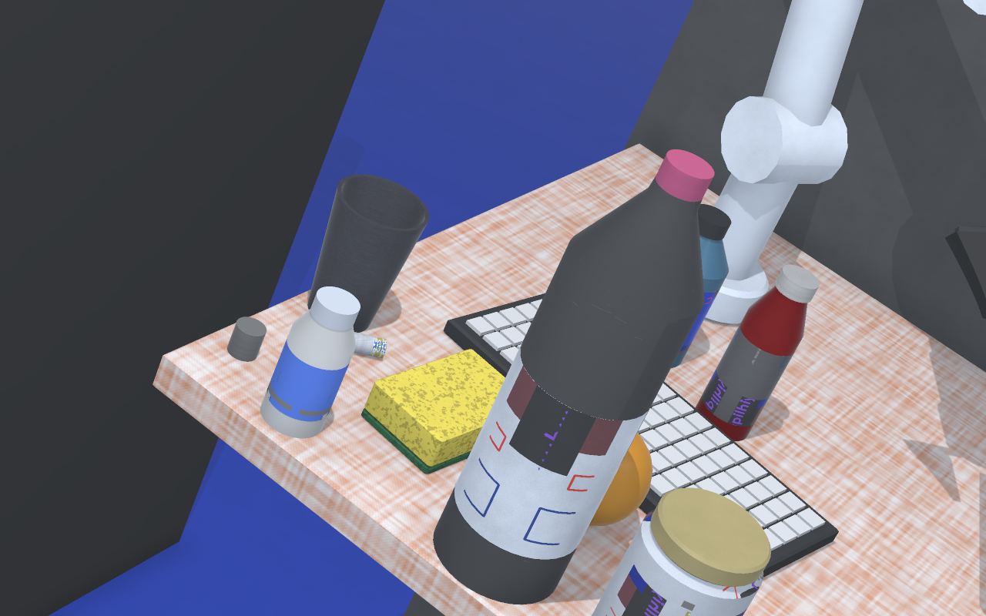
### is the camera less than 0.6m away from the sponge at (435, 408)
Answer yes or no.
no

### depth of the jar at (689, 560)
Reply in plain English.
The camera is 1.17m from the jar at (689, 560).

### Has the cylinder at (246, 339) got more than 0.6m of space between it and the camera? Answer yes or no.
yes

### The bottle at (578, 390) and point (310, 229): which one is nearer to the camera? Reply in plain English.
I'd say the bottle at (578, 390).

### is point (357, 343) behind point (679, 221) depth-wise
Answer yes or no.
yes

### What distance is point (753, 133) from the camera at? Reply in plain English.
It's about 1.57m away.

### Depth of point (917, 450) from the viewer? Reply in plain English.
It's 1.60m away.

